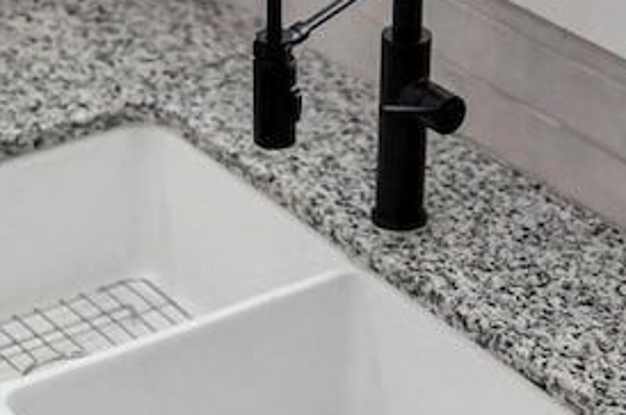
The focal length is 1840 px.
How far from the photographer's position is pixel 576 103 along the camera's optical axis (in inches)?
73.0

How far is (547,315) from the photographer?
170cm

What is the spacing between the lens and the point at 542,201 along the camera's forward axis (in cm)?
190

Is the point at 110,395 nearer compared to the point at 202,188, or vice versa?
the point at 110,395

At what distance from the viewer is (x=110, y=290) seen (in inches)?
84.0

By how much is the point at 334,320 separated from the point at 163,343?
0.21 m

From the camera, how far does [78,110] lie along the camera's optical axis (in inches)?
80.9

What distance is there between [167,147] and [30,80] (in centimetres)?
19

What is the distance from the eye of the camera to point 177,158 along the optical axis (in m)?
2.07

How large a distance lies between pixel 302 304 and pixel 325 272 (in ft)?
0.22

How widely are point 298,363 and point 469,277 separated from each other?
0.20 meters

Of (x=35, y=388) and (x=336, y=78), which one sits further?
(x=336, y=78)

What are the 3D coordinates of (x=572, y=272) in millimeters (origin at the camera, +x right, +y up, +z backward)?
(248, -62, -1774)

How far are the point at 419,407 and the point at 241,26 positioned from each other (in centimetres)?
65

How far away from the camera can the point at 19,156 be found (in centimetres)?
201

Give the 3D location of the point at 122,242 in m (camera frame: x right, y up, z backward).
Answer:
(-0.22, -0.04, -2.14)

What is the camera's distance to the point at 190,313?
210 centimetres

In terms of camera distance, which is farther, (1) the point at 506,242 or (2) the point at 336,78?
(2) the point at 336,78

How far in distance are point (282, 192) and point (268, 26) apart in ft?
0.99

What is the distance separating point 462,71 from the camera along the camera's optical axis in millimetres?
1997

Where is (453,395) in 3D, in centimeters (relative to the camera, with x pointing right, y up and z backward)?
(13, -18, -177)
